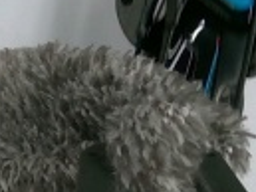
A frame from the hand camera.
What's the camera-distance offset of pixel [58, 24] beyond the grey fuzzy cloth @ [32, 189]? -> 4.2 inches
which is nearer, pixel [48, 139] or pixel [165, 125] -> pixel [165, 125]
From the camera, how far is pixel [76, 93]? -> 4.6 inches
